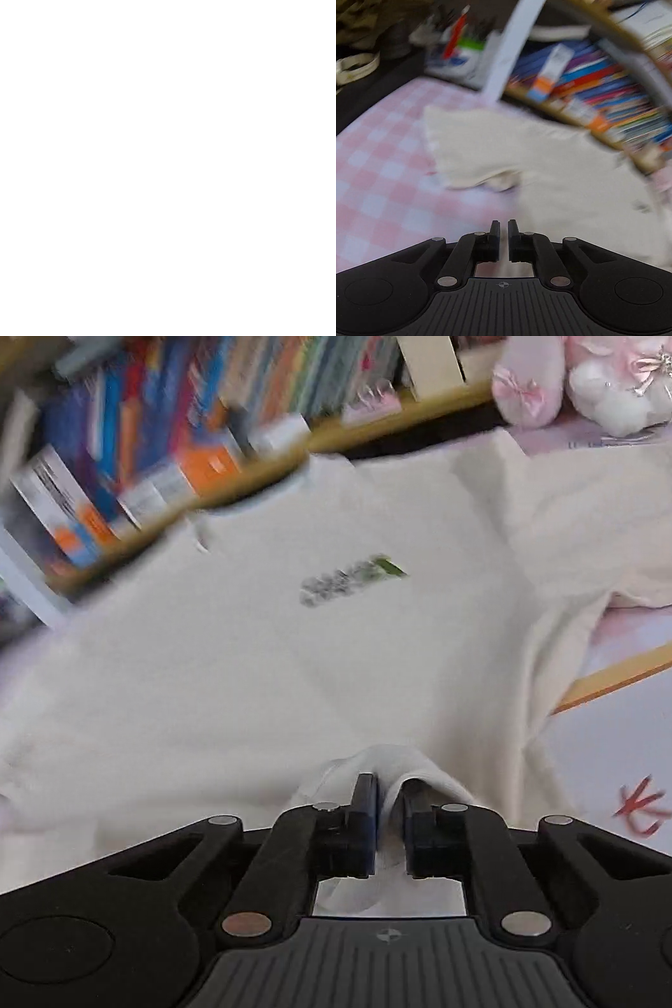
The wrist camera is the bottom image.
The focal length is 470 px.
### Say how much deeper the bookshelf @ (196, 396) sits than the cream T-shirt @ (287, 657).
9.4 centimetres.

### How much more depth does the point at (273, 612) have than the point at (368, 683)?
8.3 centimetres.

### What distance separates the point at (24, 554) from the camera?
52.1 centimetres.

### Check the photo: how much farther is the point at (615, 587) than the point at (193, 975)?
21.3 centimetres.

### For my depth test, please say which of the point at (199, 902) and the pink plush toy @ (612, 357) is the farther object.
The pink plush toy @ (612, 357).

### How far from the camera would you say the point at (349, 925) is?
5.7 centimetres.

